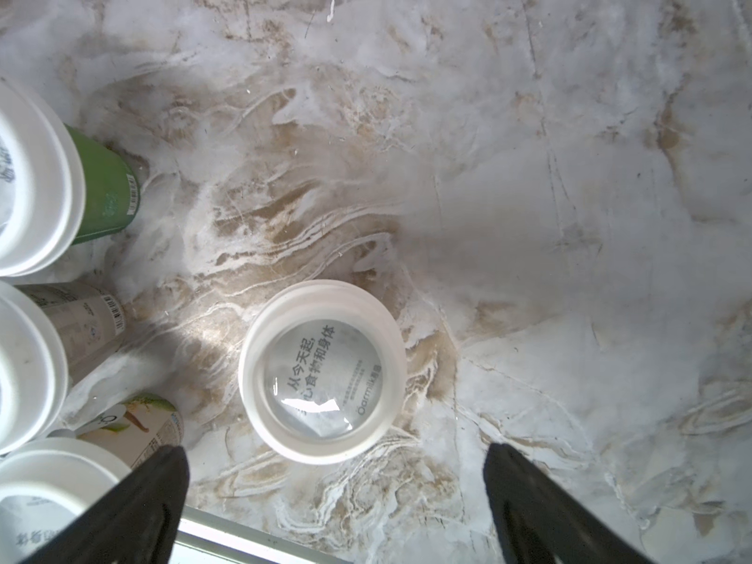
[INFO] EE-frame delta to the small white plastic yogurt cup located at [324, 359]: left 1 centimeter; up 0 centimeters; forward 4 centimeters
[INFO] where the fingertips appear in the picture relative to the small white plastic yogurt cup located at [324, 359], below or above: below
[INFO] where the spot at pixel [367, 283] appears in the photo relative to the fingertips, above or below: above
